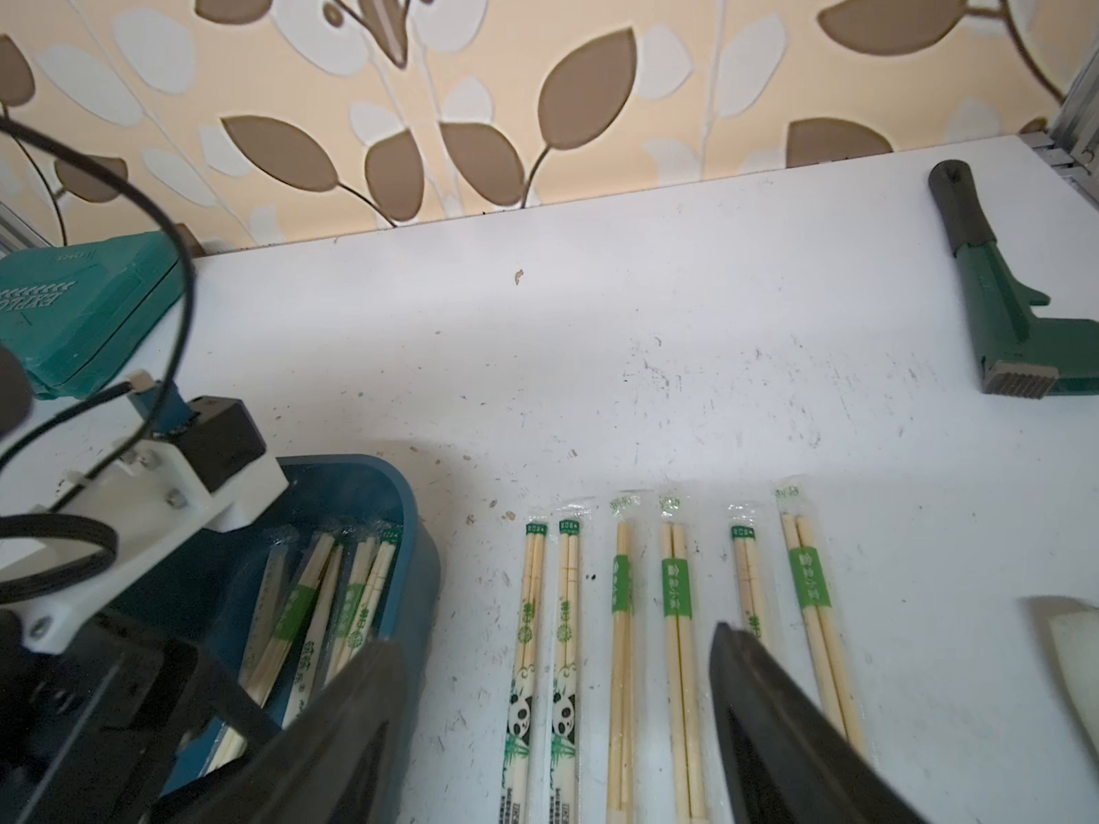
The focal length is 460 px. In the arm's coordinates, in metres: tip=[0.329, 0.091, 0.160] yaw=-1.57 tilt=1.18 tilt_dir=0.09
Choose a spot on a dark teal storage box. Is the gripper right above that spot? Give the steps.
Dark teal storage box: at (339, 482)
Where the gripper would land: (619, 751)
Gap right in the image: about -0.144 m
Gap up in the image: about 0.114 m
Image right, in the arm's axes = (cos(yaw), sin(yaw)) = (cos(-1.57), sin(-1.57)) = (0.001, -1.000)
Image up, in the arm's axes = (-sin(yaw), cos(yaw)) = (1.000, 0.001)
Move = gap right * image right + gap up * image up = -0.144 * (0.001, -1.000) + 0.114 * (1.000, 0.001) = (0.114, 0.144) m
New position = tip + move = (0.329, 0.091) + (0.114, 0.144) = (0.443, 0.235) m
Distance to move = sqrt(0.114^2 + 0.144^2) = 0.184 m
Lined up (within 0.02 m)? 0.184 >= 0.02, so no
